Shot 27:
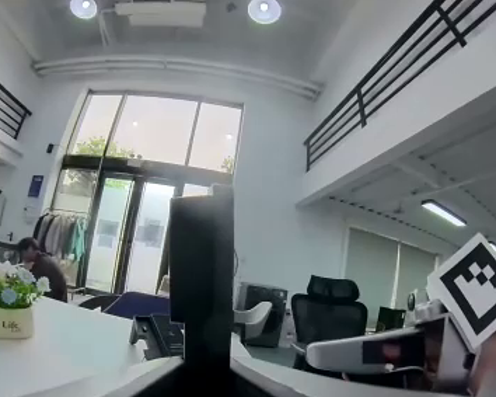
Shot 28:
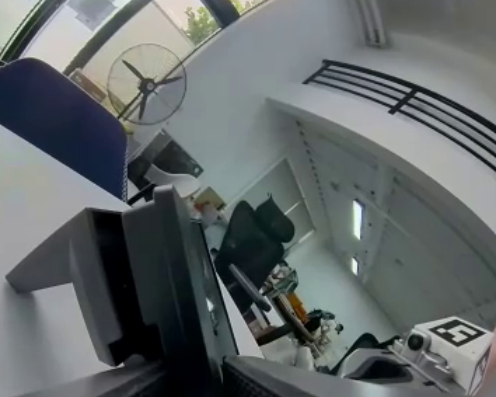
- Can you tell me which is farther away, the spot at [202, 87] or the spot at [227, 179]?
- The spot at [227, 179].
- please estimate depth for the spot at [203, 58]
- 262 cm.
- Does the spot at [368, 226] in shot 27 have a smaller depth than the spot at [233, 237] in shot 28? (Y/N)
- N.
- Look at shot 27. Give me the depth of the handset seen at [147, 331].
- 41 cm.
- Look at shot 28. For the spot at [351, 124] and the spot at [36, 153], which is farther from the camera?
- The spot at [351, 124].
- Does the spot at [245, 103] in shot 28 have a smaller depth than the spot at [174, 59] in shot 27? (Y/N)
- Y.
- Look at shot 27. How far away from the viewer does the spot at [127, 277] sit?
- 314 cm.
